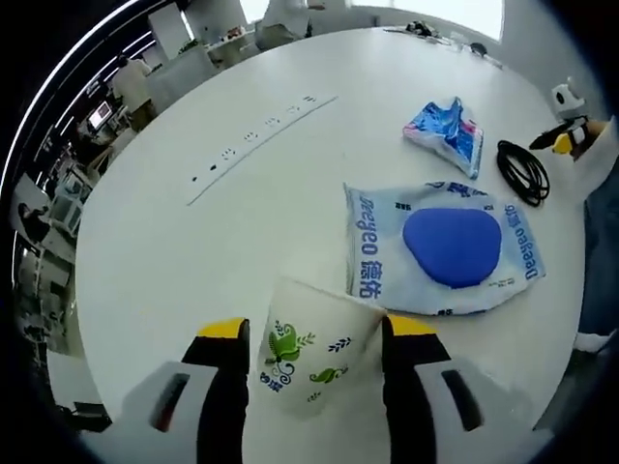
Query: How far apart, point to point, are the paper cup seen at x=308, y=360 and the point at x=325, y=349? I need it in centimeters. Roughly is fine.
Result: 1 centimeter
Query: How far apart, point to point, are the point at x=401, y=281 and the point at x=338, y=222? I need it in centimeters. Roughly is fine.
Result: 8 centimeters
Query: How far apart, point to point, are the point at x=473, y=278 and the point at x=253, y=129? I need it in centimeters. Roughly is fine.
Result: 35 centimeters
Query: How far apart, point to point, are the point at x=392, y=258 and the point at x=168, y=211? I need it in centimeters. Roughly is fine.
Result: 29 centimeters
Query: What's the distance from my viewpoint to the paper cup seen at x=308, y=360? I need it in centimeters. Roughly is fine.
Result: 9 centimeters
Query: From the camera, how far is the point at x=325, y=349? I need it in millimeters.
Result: 92 millimeters
